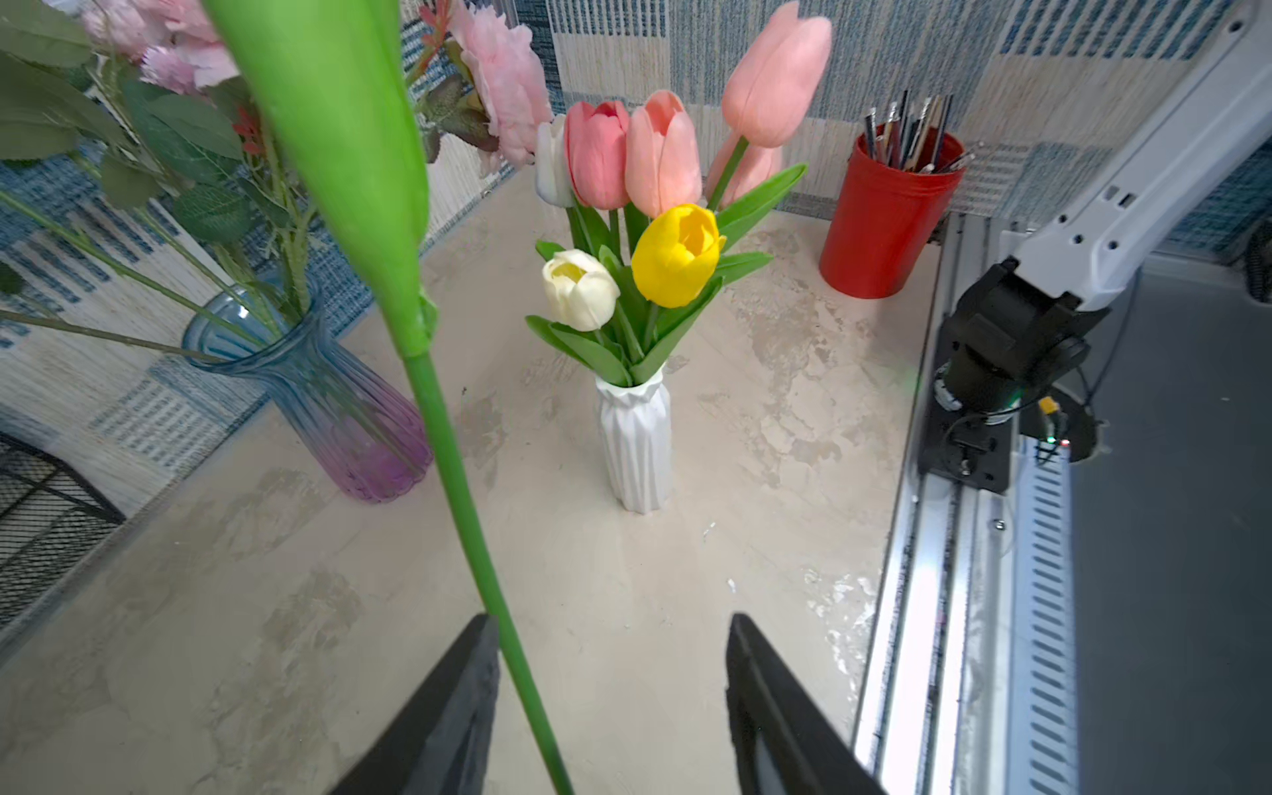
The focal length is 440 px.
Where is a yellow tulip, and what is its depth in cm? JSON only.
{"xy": [678, 250], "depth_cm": 16.9}
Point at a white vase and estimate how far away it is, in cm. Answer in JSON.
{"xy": [633, 412], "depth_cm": 31.4}
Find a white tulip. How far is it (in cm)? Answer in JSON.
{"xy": [580, 288], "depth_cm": 18.7}
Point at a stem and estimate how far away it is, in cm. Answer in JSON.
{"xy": [474, 542], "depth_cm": 10.2}
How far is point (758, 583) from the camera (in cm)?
39.0
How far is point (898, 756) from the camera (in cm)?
31.6
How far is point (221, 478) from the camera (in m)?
0.522
